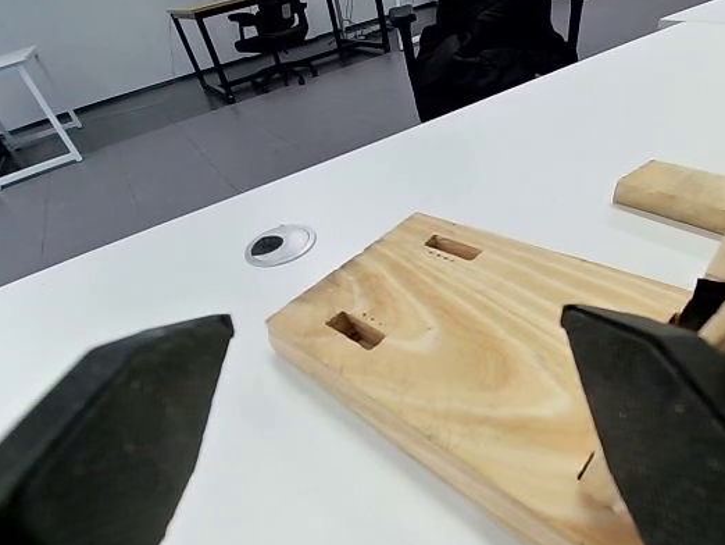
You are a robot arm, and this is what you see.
Between point (17, 285) and point (715, 356), the one that comes first in depth is point (715, 356).
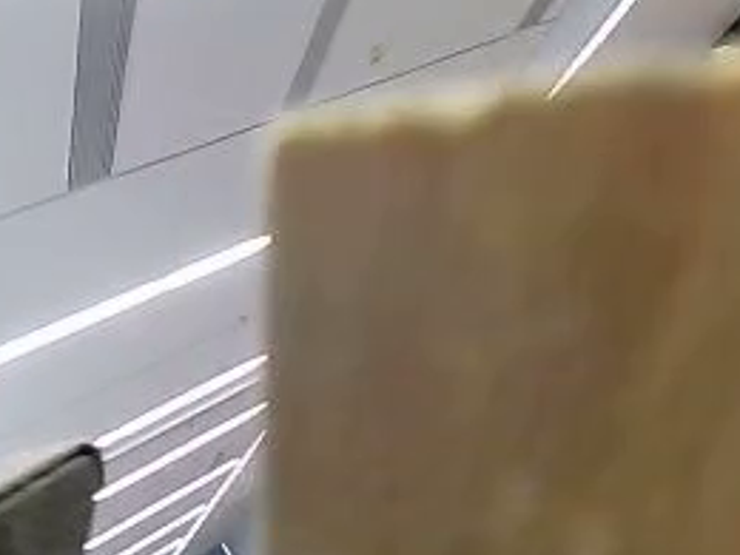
Between point (4, 508) and point (670, 271), the one that comes first in depth is point (670, 271).
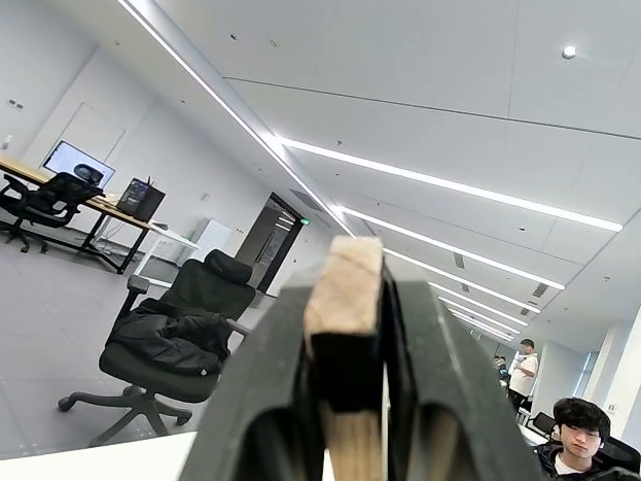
Between point (262, 335) and point (634, 70), the one that comes first in depth is point (262, 335).
